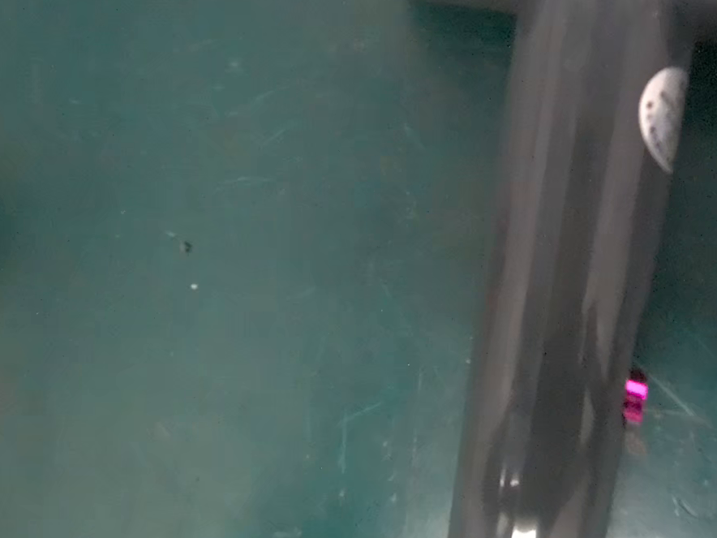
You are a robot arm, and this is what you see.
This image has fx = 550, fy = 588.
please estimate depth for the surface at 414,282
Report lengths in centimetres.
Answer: 15.1 cm
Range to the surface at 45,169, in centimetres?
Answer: 21.4 cm
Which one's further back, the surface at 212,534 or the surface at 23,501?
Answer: the surface at 23,501
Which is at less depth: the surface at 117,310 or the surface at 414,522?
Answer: the surface at 414,522
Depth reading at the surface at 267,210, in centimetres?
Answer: 17.3 cm
